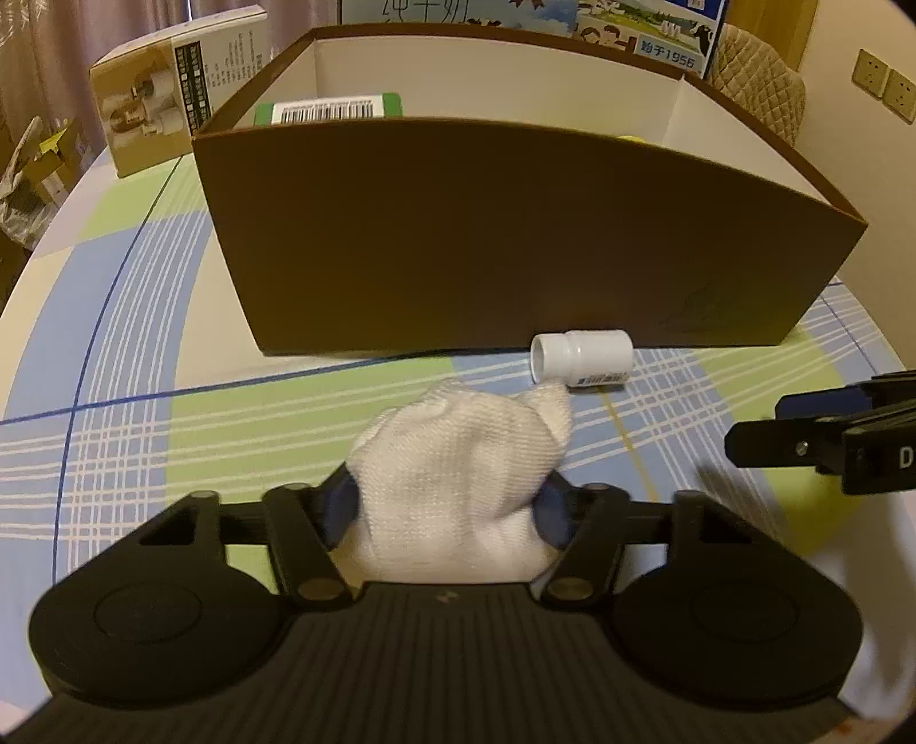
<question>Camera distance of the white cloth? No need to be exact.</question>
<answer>117 mm</answer>
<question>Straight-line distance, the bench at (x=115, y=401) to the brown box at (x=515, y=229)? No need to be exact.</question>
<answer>217 mm</answer>
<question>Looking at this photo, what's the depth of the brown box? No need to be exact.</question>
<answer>153 mm</answer>
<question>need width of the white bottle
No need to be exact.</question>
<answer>28 mm</answer>
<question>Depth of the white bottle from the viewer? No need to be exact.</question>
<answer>190 mm</answer>
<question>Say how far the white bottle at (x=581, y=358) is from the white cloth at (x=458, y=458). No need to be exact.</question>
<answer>98 mm</answer>
